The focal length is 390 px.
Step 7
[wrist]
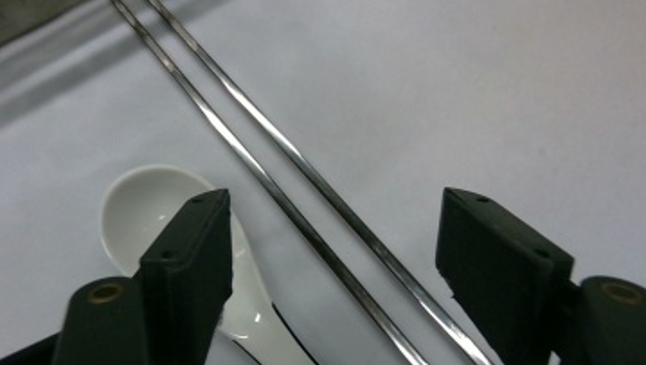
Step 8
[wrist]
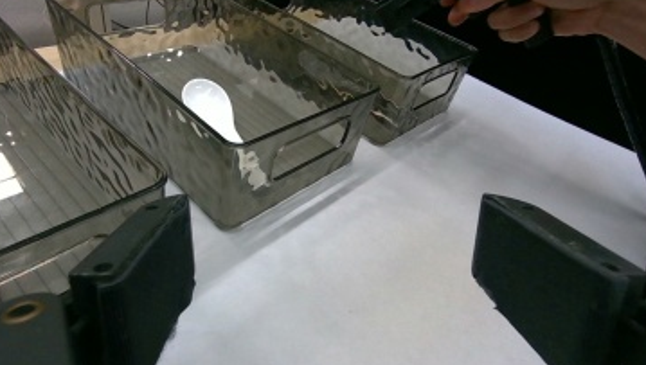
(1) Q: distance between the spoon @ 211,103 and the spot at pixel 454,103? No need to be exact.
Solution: 12 in
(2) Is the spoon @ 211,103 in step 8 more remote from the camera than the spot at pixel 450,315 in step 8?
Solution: yes
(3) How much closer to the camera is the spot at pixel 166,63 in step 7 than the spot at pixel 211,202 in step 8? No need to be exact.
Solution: 4 in
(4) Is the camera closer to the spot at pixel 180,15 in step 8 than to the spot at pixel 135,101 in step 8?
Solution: no
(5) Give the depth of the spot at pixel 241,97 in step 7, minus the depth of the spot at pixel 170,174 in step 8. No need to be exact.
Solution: -5 in
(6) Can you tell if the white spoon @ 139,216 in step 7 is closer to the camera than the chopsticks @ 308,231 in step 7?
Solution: yes
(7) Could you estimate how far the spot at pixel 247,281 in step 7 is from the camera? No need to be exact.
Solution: 6 in
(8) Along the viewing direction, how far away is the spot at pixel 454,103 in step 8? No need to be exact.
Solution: 20 in
